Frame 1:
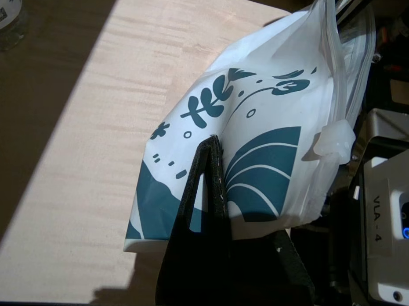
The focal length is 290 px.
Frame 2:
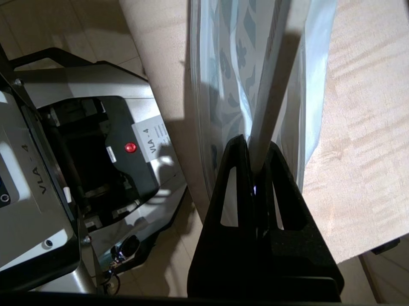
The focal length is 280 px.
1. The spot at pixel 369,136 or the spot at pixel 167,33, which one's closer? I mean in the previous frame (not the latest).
spot at pixel 167,33
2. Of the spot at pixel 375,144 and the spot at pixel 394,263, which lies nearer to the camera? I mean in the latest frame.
spot at pixel 375,144
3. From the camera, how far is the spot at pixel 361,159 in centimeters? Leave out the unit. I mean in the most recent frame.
20.7
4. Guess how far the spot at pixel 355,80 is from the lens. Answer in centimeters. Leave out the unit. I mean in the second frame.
20.3
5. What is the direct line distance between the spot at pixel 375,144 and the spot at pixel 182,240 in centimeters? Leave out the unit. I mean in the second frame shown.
93.2
